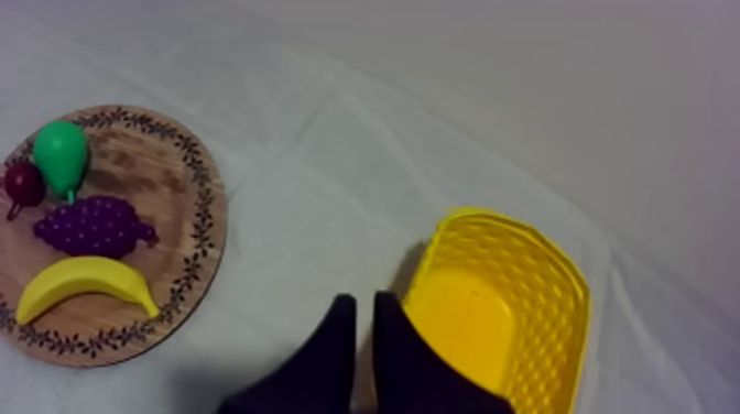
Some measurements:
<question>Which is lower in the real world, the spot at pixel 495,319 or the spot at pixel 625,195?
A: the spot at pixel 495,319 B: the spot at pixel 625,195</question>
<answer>A</answer>
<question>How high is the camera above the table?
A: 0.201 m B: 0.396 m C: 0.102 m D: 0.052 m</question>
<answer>B</answer>
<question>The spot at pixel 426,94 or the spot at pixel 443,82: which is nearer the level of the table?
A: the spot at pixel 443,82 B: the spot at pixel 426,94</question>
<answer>B</answer>
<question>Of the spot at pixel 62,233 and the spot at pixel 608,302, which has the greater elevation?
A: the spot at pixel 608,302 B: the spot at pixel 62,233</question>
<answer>B</answer>
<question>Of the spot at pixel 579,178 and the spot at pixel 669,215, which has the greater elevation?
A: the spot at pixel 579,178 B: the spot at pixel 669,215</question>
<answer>B</answer>
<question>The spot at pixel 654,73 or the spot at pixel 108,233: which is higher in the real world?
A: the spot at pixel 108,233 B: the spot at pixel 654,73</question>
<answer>B</answer>
